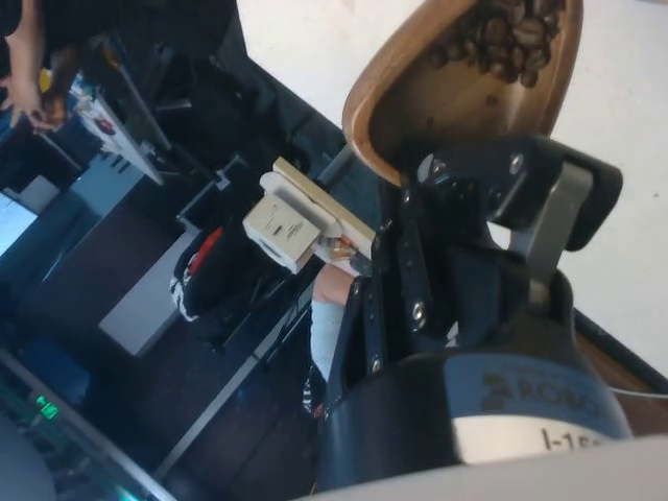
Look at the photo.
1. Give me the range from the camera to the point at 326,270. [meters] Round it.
1.83 m.
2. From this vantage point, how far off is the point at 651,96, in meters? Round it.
0.37 m.
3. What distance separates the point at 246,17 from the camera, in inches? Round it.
27 in.
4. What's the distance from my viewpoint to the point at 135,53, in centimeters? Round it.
274 cm.
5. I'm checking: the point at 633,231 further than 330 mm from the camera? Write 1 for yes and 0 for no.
1
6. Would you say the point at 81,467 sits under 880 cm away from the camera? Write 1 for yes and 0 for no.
1
